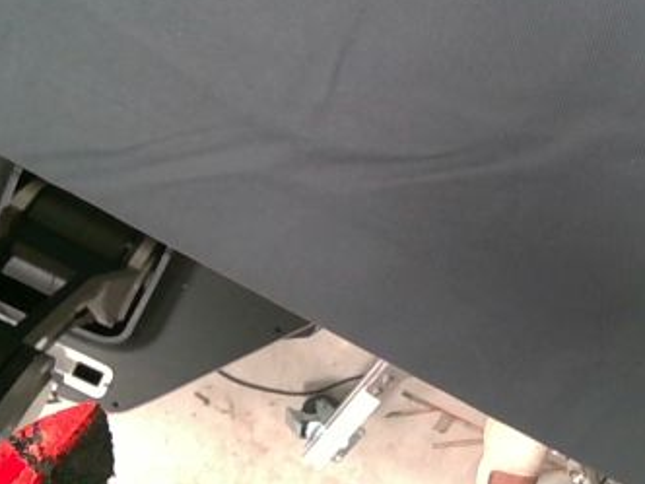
Operator: camera to pixel (566, 199) distance pls
Use cm. Tell me briefly.
Robot: It's about 26.8 cm away.
Operator: Distance, pixel (370, 327) to pixel (247, 335)? Use cm. Tell me briefly.
Robot: About 70.1 cm, straight-line.
Operator: Quick one: depth of pixel (562, 67)? Use cm. Tell me briefly.
Robot: About 24.6 cm.
Operator: Tell me the distance from the camera to pixel (257, 473). Use cm. Tell me briefly.
Robot: Approximately 144.5 cm.
